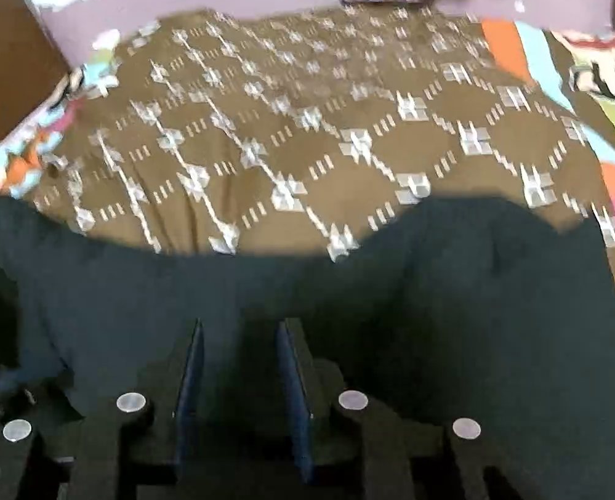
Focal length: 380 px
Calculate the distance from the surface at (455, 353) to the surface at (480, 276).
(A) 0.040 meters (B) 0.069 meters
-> A
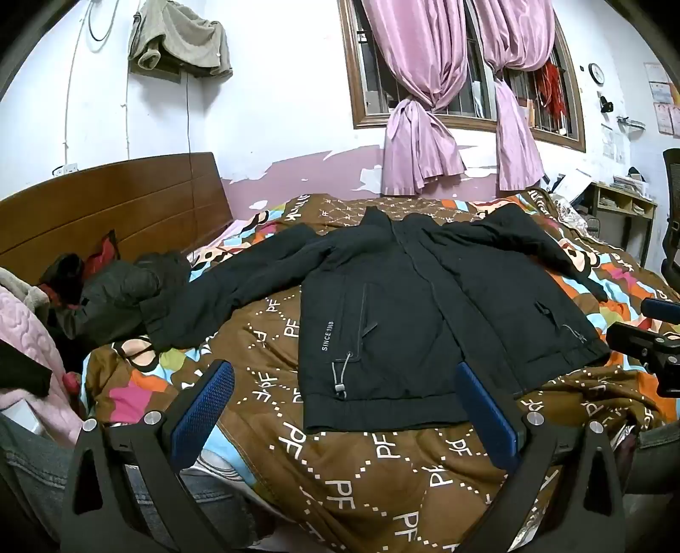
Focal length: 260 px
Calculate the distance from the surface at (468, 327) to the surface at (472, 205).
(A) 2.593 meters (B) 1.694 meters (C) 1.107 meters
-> C
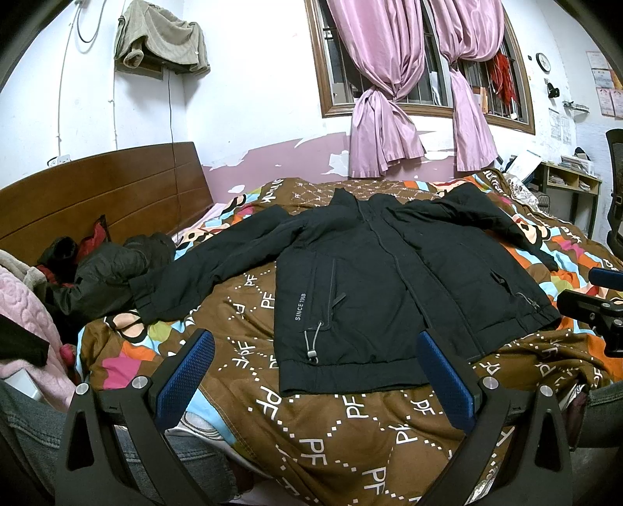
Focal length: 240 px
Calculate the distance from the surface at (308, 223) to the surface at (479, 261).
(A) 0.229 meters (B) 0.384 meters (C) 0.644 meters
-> B
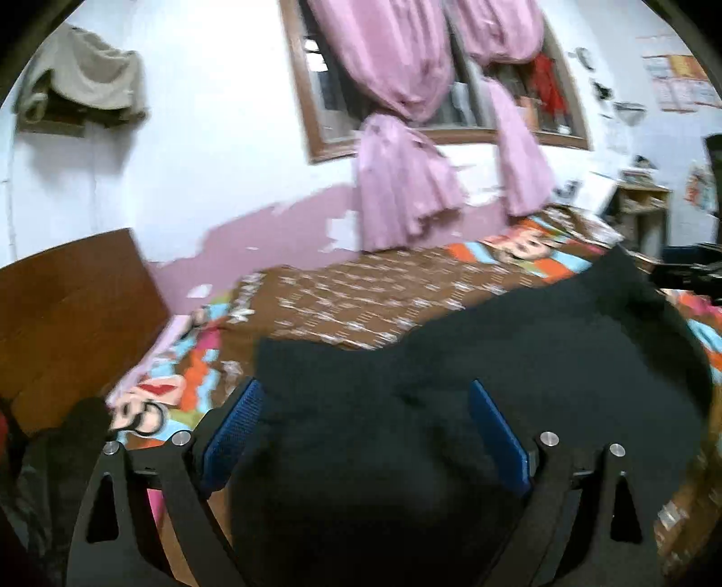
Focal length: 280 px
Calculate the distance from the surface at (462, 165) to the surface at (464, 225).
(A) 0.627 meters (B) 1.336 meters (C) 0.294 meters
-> C
